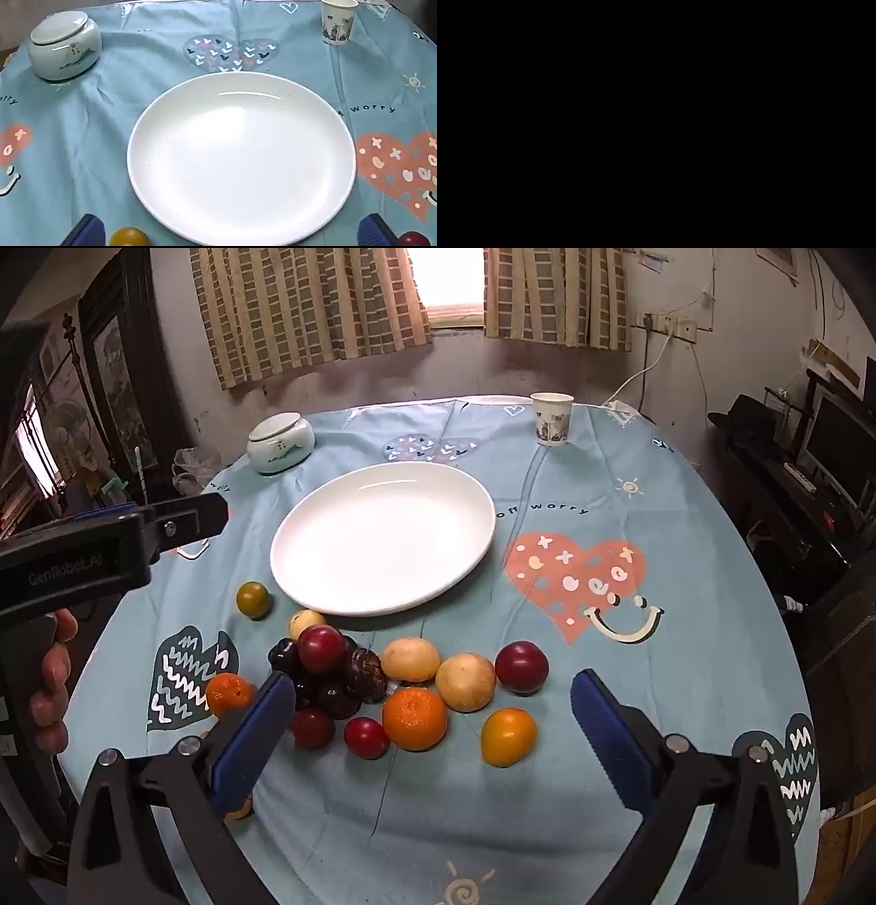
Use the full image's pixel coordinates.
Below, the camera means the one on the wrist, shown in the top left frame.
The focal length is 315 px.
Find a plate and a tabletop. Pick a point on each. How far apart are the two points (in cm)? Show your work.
Plate: pixel (242, 160), depth ≈ 36.6 cm
Tabletop: pixel (384, 68), depth ≈ 50.3 cm
Gap in the image plane ≈ 29.5 cm
Depth gap = 50.3 − 36.6 = 13.7 cm
Straight-line distance = √(gap in the image plane² + depth gap²) = √(29.5² + 13.7²) = 32.5 cm
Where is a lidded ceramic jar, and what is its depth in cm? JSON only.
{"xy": [65, 45], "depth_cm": 44.4}
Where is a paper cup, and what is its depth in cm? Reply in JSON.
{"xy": [339, 20], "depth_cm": 52.5}
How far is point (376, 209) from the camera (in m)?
0.320
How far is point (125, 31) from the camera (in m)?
0.587
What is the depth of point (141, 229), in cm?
30.5
